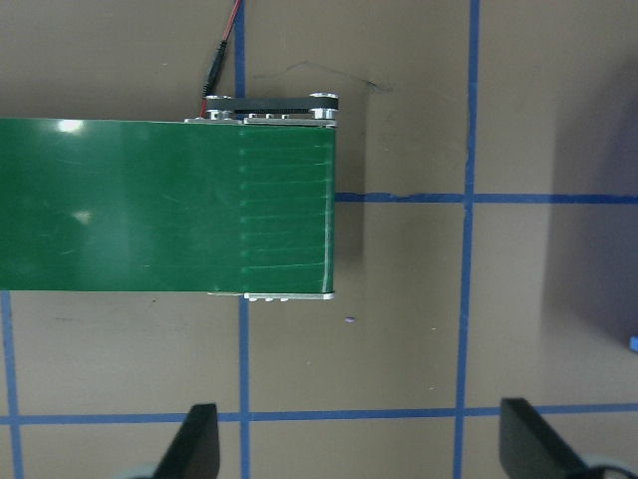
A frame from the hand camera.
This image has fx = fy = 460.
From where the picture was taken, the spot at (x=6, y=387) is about 19.1 in away.
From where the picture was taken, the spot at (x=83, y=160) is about 15.6 in away.
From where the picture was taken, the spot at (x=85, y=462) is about 19.6 in away.
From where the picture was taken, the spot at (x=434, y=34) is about 18.4 in away.
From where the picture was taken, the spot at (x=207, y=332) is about 19.3 in away.
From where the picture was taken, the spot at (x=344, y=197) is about 18.9 in away.
